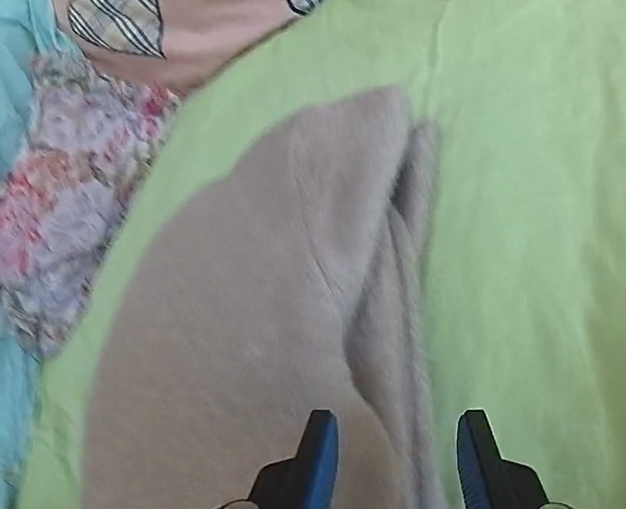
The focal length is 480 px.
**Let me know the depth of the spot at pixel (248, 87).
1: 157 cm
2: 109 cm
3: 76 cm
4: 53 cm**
4

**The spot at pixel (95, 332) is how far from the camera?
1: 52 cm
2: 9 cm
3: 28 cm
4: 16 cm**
1

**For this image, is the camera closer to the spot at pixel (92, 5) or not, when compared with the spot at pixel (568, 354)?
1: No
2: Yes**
1

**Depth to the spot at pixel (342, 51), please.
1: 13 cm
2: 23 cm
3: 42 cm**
3

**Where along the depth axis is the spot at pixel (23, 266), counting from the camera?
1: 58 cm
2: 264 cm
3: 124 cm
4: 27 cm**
1

